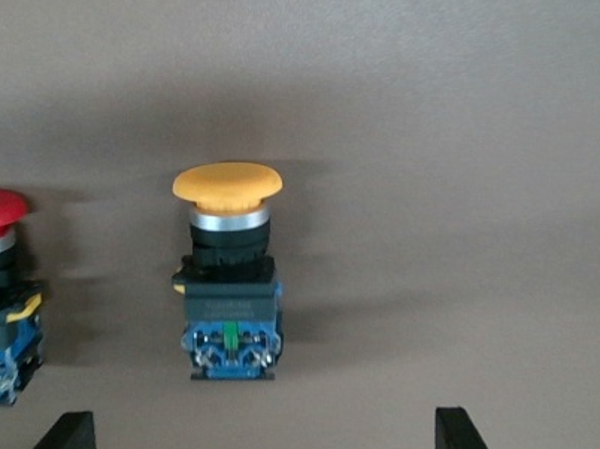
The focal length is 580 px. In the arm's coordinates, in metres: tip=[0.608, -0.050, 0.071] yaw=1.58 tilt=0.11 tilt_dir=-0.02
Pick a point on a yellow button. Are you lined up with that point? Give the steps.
Yellow button: pixel (230, 275)
Going straight down, the gripper lands at: (273, 340)
Error right in the image ≈ -0.015 m
Error up in the image ≈ 0.025 m
Image right, in the arm's axes = (cos(yaw), sin(yaw)) = (cos(1.58), sin(1.58)) = (-0.009, 1.000)
Image up, in the arm's axes = (-sin(yaw), cos(yaw)) = (-1.000, -0.009)
Move = error right × image right + error up × image up = -0.015 × (-0.009, 1.000) + 0.025 × (-1.000, -0.009) = (-0.025, -0.015) m
Goal = tip + move = (0.608, -0.050) + (-0.025, -0.015) = (0.583, -0.065) m
Length of the move = √((-0.025)² + (-0.015)²) = 0.029 m
Lined up (within 0.02 m)? 0.029 ≥ 0.02, so no
